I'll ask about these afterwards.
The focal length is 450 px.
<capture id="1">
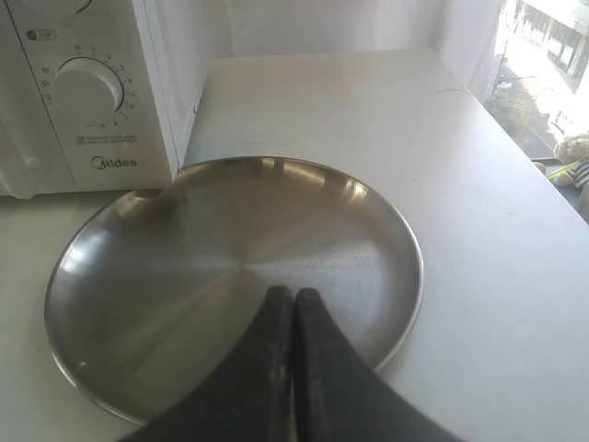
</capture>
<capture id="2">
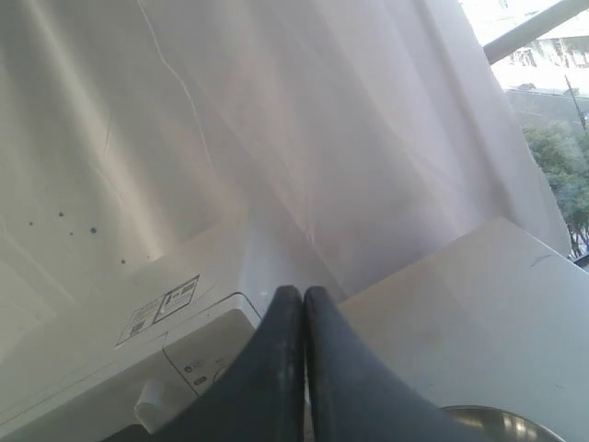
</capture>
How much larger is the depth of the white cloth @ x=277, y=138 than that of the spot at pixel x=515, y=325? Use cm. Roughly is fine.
21
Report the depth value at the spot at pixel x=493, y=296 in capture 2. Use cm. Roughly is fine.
66
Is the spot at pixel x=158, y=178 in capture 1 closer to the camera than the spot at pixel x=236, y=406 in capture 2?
No
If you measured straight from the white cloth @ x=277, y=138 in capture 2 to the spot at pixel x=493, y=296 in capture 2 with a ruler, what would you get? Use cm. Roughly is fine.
43
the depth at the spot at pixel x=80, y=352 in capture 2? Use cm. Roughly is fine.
52
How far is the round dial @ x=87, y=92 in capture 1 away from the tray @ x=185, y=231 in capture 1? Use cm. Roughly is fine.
13
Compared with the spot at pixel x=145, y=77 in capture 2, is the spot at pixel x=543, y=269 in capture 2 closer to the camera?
Yes
